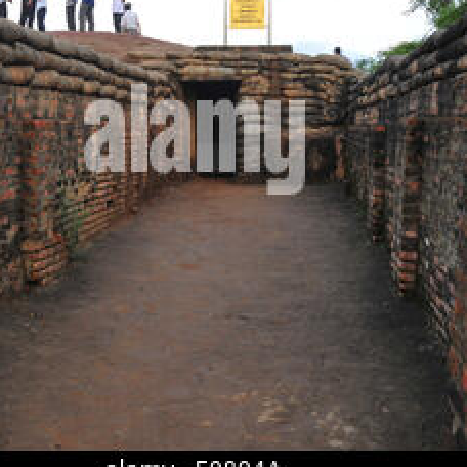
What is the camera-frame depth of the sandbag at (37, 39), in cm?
572.3
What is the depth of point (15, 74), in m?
5.230
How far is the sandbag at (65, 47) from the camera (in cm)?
647.9
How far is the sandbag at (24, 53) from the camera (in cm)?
537.3
